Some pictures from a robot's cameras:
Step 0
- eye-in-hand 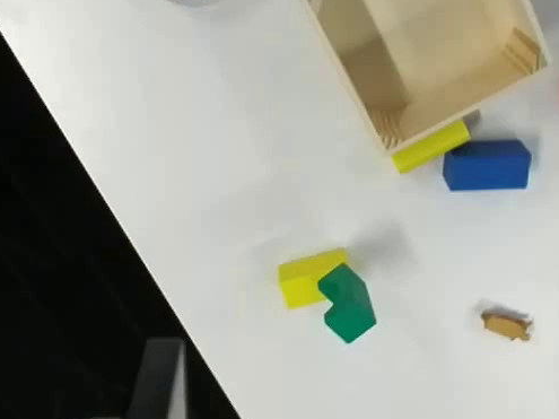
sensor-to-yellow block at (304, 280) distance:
68.1 centimetres.
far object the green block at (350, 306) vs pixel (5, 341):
Pixel (5, 341).
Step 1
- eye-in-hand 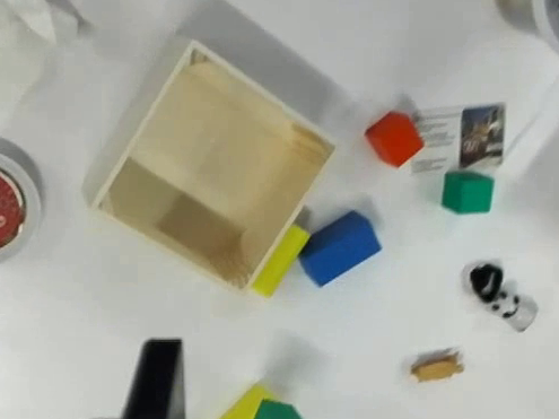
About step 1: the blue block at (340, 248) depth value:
65.2 centimetres.
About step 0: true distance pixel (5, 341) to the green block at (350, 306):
111.2 centimetres.
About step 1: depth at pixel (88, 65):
58.3 centimetres.
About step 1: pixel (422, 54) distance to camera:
66.3 centimetres.
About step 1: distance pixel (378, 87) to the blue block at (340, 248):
13.0 centimetres.
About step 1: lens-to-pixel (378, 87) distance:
65.9 centimetres.
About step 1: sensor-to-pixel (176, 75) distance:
60.3 centimetres.
